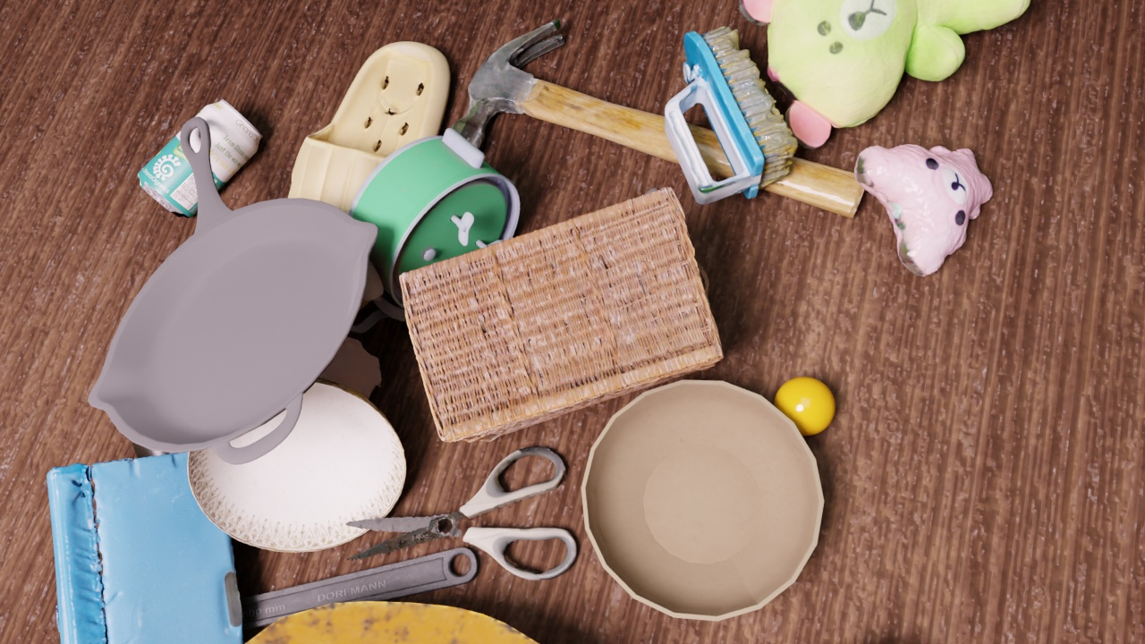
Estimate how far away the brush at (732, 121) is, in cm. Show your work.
Edges: (685, 34), (755, 196)
Physical size across the line of sight ≈ 13.0 cm
Apparent size = √((755 - 685)² + (196 - 34)²) = 176 px
Focal length ≈ 820 px
Depth = focal length × physical size / apparent size = 820 × 13.0 / 176 = 60.6 cm
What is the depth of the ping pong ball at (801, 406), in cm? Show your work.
Edges: (785, 382), (827, 428)
Physical size across the line of sight ≈ 4.2 cm
Apparent size = √((827 - 785)² + (428 - 382)²) = 62 px
Depth = focal length × physical size / apparent size = 820 × 4.2 / 62 = 55.5 cm
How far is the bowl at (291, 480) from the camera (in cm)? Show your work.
Edges: (214, 524), (392, 425)
Physical size across the line of sight ≈ 14.6 cm
Apparent size = √((392 - 214)² + (524 - 425)²) = 204 px
Depth = focal length × physical size / apparent size = 820 × 14.6 / 204 = 58.7 cm
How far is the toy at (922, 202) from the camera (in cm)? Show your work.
Edges: (859, 184), (991, 184)
Physical size across the line of sight ≈ 9.4 cm
Apparent size = 991 - 859 = 132 px
Depth = focal length × physical size / apparent size = 820 × 9.4 / 132 = 58.4 cm
